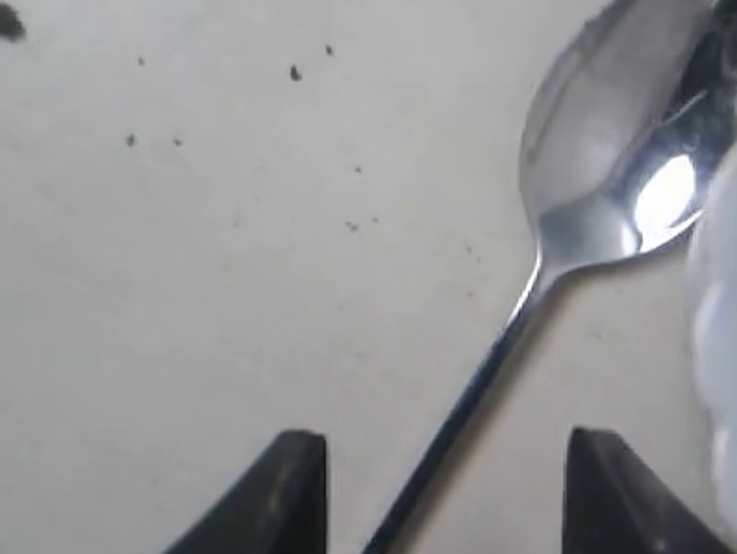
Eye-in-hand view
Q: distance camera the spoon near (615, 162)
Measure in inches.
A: 6.5 inches
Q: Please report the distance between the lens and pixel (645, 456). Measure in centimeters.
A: 17.1 centimeters
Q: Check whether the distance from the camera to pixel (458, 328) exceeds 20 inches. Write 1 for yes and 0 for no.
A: 0
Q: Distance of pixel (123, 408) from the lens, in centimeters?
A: 17.7 centimeters
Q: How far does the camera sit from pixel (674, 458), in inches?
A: 6.7 inches
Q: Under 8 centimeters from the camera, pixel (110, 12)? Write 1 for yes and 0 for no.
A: 0
